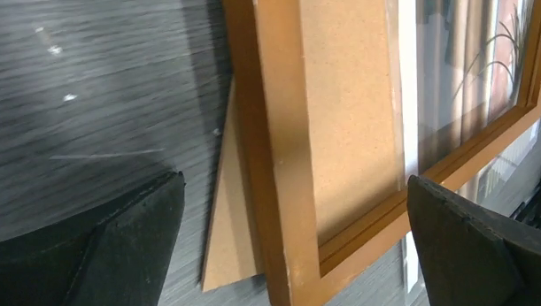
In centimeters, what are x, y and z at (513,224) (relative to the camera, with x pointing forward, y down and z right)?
(9.0, 1.8, 6.0)

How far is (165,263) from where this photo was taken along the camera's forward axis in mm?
136

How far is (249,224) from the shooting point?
0.185 metres

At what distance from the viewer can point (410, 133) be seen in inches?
9.92

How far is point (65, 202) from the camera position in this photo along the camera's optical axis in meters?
0.132

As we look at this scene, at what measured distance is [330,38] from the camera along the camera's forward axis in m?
0.177

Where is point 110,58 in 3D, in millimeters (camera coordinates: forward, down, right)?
(125, -30, -51)

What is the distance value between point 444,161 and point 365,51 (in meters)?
0.144

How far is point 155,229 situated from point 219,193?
4.6 centimetres

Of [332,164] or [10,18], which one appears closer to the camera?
[10,18]

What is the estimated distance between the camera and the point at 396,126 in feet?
0.783

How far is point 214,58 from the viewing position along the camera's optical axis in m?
0.148

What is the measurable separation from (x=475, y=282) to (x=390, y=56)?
15.1 centimetres

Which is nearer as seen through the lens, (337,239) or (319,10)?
(319,10)

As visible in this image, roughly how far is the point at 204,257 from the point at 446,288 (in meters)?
0.108

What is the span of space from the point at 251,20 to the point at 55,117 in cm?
6.9

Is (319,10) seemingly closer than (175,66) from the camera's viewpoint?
No

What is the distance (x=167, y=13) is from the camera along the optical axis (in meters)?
0.131

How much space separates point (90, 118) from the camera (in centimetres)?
12.8

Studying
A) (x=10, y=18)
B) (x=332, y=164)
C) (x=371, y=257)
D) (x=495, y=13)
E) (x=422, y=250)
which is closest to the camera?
(x=10, y=18)

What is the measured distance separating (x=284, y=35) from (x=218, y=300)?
0.131 m

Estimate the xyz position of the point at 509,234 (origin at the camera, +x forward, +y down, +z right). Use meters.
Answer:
(0.081, 0.018, 0.053)

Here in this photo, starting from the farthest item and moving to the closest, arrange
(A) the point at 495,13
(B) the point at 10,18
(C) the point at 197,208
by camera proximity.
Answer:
(A) the point at 495,13
(C) the point at 197,208
(B) the point at 10,18
